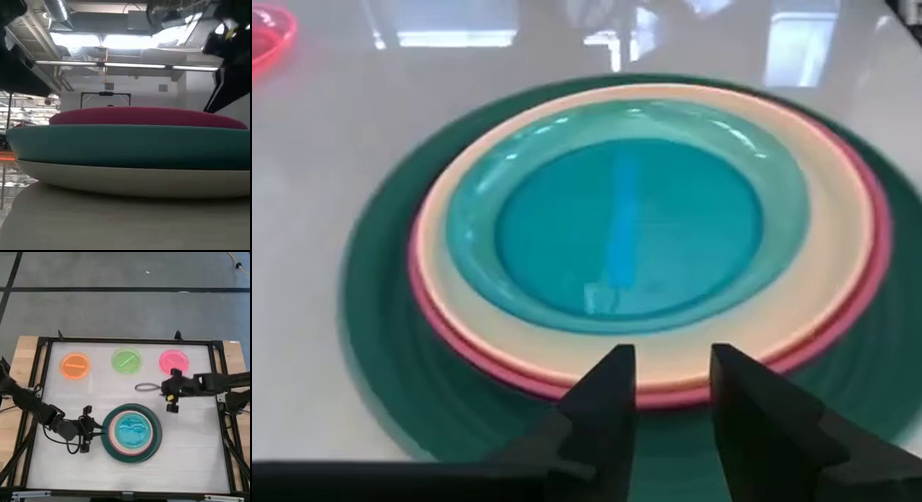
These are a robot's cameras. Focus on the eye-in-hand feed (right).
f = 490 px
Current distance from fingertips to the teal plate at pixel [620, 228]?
The straight-line distance between the gripper tips and the teal plate at pixel [620, 228] is 4.6 in.
